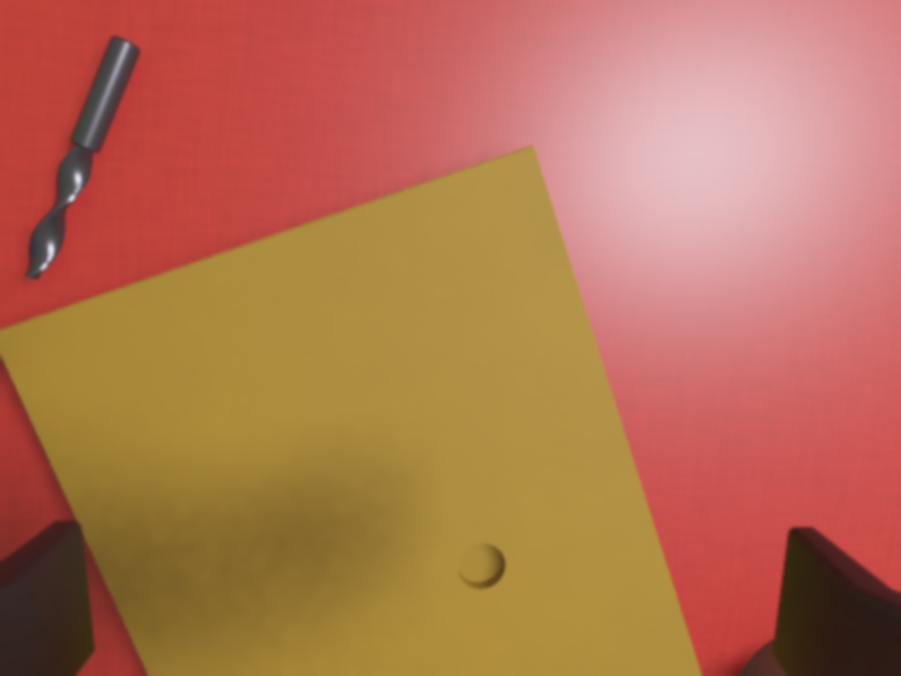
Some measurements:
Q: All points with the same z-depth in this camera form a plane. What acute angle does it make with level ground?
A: 10 degrees
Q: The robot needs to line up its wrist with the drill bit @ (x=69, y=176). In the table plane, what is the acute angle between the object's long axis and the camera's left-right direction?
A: 66 degrees
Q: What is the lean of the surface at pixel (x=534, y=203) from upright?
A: 90 degrees
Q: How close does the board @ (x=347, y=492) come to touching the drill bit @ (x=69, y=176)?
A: 9 mm
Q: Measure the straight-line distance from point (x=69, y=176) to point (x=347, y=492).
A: 112 mm
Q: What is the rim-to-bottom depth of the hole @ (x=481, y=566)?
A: 5 mm
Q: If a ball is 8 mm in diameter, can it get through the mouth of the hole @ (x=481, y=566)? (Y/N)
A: Y
